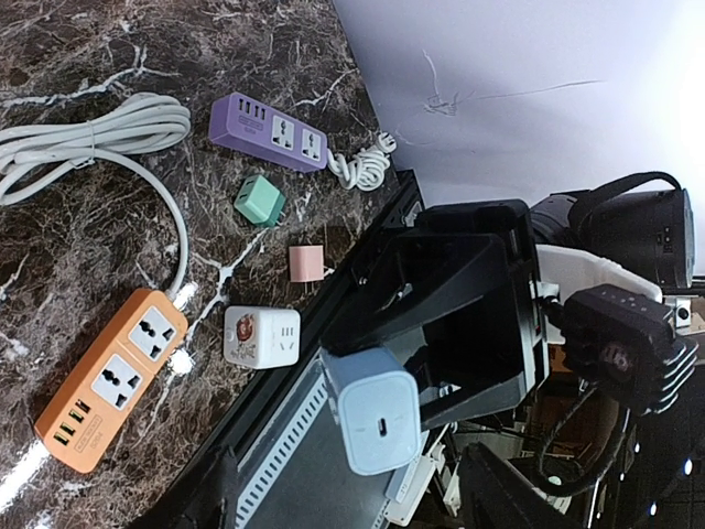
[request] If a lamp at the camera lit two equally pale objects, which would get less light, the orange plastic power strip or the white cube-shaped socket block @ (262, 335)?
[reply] the white cube-shaped socket block
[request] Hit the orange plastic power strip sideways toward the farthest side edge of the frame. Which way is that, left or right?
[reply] right
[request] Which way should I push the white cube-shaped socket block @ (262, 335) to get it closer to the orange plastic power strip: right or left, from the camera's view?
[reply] left
